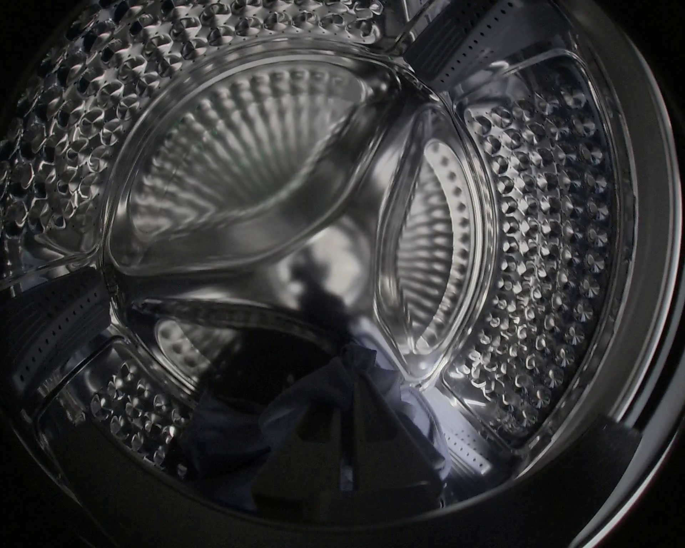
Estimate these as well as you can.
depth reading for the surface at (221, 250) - 14.9 centimeters
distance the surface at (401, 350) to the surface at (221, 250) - 24.1 centimeters
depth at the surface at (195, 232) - 14.0 centimeters
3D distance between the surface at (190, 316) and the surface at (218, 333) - 3.5 centimeters
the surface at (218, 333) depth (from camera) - 16.8 centimeters
